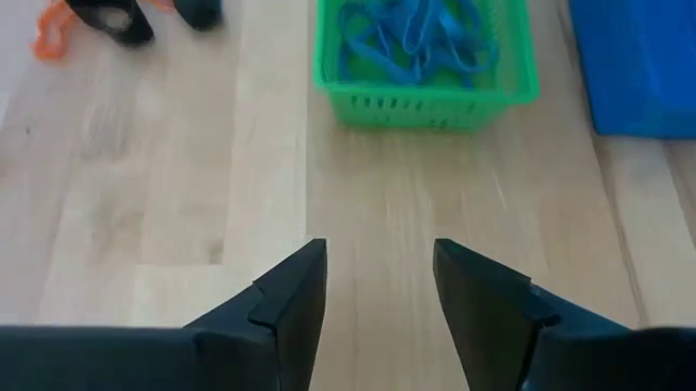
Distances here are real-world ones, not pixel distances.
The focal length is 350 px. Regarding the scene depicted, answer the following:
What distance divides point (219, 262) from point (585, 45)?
0.279m

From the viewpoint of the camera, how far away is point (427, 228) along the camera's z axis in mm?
207

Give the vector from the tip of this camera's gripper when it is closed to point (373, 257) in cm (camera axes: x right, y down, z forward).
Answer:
(0.3, 1.4, 9.1)

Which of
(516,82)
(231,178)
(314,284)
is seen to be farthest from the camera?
(231,178)

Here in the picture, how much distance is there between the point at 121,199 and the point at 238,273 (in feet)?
0.275

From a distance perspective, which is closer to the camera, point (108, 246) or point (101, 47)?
point (108, 246)

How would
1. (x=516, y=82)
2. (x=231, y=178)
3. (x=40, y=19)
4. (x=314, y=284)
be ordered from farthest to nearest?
(x=40, y=19) > (x=231, y=178) > (x=516, y=82) > (x=314, y=284)

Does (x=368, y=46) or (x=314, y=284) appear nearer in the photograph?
(x=314, y=284)

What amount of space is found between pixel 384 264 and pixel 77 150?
0.198 m

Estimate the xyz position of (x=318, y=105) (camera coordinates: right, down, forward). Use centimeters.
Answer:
(-2.1, -6.1, 23.0)

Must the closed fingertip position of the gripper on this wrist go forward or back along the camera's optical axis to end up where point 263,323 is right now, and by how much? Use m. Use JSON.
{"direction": "back", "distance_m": 0.051}

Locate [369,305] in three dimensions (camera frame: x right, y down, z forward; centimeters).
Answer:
(1.0, 5.8, 19.3)

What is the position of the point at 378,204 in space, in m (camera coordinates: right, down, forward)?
(0.017, 0.003, 0.211)

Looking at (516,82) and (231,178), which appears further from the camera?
(231,178)

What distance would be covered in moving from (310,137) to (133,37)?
5.30 inches

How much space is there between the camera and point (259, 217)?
0.205 meters

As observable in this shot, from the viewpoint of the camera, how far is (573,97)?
24.1cm

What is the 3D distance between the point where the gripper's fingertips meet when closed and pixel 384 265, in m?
0.093

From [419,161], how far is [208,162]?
0.130m

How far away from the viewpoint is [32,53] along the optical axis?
0.232 meters

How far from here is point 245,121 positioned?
0.224 meters

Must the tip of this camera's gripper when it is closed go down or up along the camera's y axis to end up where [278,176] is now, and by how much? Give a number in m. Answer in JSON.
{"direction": "up", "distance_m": 0.033}

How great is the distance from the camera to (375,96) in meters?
0.173

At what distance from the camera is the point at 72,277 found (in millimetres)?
190

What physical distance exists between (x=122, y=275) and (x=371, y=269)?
0.450 ft

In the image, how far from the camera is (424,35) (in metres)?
0.206

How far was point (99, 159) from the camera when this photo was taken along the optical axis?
0.212 metres
